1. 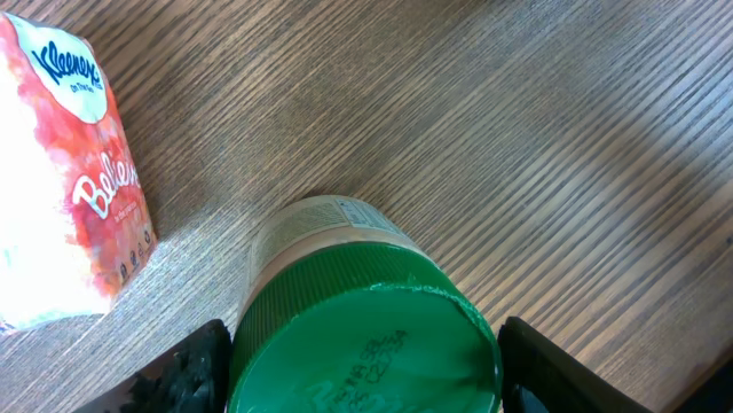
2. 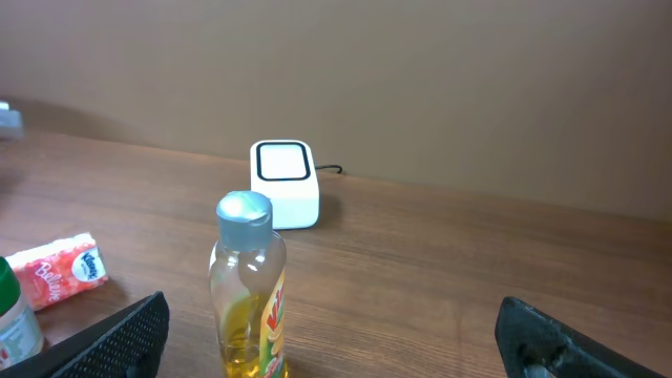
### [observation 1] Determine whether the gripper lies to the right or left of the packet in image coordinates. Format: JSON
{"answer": "right"}

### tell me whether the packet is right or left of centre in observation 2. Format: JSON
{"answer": "left"}

